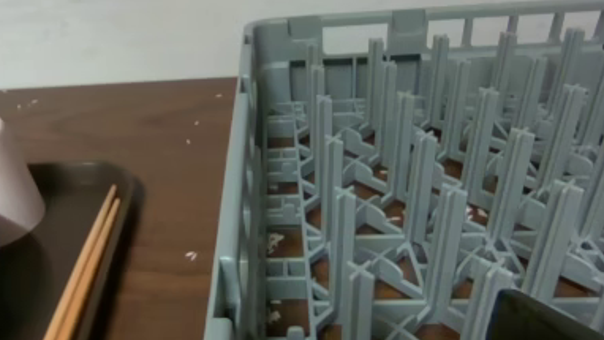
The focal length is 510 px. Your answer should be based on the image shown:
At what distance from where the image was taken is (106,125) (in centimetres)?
51.2

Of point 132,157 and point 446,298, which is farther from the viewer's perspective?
point 132,157

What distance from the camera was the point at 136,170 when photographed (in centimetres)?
44.1

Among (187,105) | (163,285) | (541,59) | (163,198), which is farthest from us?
(187,105)

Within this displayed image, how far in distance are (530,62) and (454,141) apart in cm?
8.8

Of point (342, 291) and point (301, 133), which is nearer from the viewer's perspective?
point (342, 291)

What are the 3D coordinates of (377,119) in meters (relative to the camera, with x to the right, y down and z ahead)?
(0.067, -0.047, 0.485)

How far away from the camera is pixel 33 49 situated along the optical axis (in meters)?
0.58

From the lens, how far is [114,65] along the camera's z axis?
1.949 ft

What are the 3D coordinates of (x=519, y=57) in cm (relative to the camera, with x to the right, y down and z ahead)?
(19.0, -10.0, 48.3)

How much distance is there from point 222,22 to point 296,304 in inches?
14.50

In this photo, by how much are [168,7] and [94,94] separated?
13.7 cm

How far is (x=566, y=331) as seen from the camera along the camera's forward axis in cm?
8.1

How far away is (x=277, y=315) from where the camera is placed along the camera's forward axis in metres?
0.31

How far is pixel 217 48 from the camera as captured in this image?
0.59 m

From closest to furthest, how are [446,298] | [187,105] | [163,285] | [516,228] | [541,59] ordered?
[446,298]
[163,285]
[516,228]
[541,59]
[187,105]

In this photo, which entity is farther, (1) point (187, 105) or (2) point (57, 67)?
(2) point (57, 67)

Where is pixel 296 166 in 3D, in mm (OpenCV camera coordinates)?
(-6, -3, 427)

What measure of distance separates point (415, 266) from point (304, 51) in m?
0.24

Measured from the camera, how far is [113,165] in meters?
0.42

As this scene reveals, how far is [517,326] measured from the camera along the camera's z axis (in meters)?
0.09

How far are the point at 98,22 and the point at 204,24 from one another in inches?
4.92

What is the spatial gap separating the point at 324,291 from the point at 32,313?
0.18 metres
